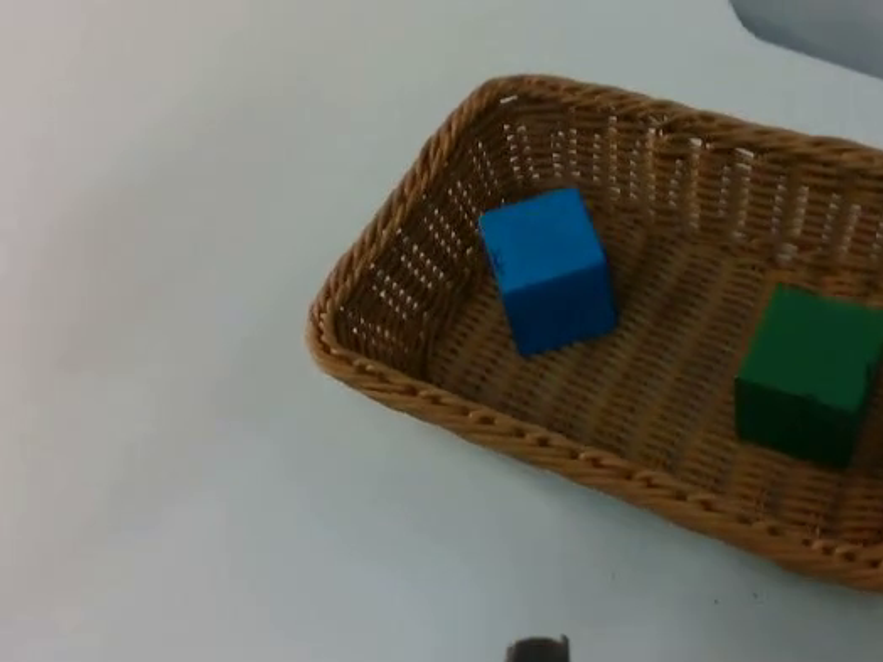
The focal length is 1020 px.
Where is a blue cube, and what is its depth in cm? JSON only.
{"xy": [548, 272], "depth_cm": 45.3}
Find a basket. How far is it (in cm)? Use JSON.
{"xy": [508, 430], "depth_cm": 41.4}
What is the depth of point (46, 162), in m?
0.636
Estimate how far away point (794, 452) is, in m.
0.438
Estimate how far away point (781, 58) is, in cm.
58.7
